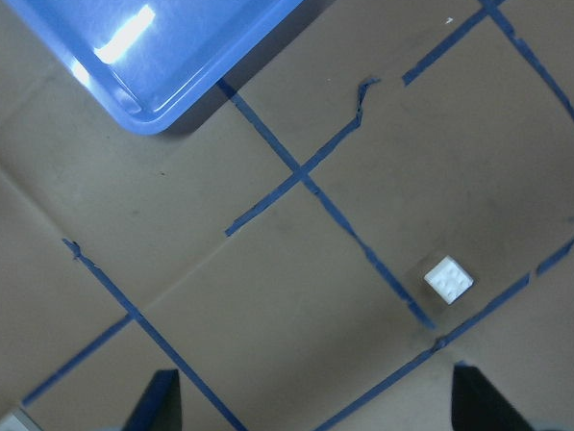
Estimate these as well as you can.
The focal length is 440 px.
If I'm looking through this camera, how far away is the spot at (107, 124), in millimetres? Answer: Depth: 460 mm.
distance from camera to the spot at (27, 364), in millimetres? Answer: The depth is 509 mm.
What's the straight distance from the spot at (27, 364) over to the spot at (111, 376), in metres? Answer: 0.099 m or so.
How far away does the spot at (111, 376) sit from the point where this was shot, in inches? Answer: It's 20.0 in away.
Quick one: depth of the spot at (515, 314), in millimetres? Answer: Estimated at 470 mm.
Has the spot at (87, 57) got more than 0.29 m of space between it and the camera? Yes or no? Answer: yes
